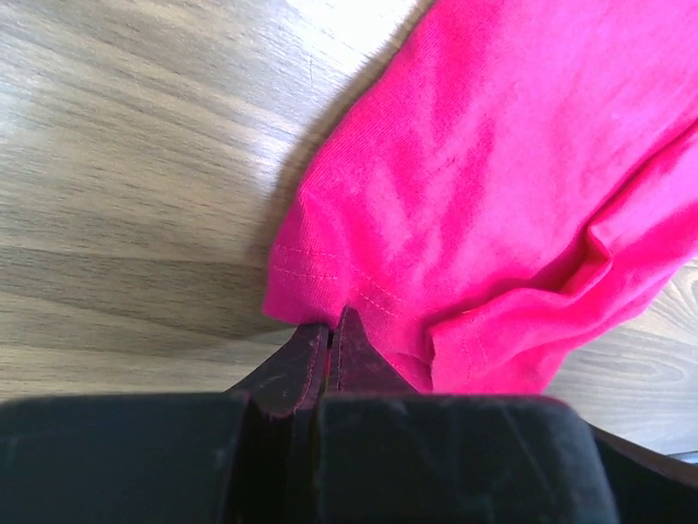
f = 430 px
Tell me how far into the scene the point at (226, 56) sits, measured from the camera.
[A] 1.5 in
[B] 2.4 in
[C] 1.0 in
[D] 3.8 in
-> [D]
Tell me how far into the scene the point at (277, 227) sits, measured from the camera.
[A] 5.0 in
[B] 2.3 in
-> [A]
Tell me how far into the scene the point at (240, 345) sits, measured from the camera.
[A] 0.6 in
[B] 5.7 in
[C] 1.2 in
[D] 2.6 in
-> [B]
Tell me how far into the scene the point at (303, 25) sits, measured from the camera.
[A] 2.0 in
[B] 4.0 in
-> [B]
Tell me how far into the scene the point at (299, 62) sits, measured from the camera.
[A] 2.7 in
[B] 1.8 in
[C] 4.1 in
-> [C]
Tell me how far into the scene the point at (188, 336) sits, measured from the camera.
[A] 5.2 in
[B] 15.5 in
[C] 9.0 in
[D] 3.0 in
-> [A]
